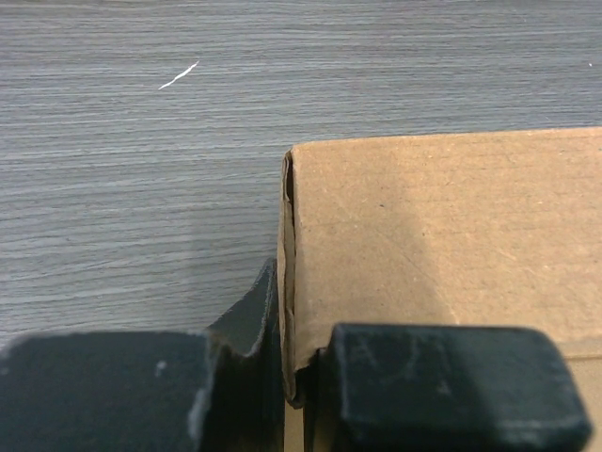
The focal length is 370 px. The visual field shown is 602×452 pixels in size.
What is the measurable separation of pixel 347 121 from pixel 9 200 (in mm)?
164

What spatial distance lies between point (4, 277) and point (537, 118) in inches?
10.69

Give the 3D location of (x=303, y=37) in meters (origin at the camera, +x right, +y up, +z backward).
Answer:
(0.001, 0.107, -0.206)

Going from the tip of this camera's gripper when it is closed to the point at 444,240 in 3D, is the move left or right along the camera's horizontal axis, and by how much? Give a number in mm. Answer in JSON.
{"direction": "right", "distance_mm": 29}

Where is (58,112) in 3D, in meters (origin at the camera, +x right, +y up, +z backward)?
(-0.121, 0.057, -0.181)

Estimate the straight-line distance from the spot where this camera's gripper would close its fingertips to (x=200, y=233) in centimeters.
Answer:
4.9

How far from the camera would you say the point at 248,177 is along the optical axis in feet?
0.582

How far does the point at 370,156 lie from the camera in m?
0.078

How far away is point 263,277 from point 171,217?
6.5 cm

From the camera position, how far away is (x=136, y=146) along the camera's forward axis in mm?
178

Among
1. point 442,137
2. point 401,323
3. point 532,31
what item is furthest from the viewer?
point 532,31

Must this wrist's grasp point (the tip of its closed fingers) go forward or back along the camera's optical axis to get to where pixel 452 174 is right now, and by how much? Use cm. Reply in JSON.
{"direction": "back", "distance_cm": 7.4}

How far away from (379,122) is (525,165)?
123mm

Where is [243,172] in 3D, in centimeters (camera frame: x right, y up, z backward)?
(-2.8, 2.7, -17.8)

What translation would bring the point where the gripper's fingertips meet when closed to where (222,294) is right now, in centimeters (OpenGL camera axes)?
(-3.1, -1.0, -1.0)

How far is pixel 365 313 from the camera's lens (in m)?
0.062

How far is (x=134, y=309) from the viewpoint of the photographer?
0.155 metres

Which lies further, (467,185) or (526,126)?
(526,126)

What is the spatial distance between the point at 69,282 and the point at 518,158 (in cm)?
17.0

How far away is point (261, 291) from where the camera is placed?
111 millimetres

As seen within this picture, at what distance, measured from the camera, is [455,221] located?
69mm

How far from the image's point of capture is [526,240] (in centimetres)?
6.7

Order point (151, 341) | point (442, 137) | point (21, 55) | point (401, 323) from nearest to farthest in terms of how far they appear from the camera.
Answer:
point (151, 341) < point (401, 323) < point (442, 137) < point (21, 55)

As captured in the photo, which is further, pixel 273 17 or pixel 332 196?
pixel 273 17

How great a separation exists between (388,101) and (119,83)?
0.460 ft

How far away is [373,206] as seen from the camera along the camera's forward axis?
72 millimetres

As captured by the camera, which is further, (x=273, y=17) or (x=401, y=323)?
(x=273, y=17)
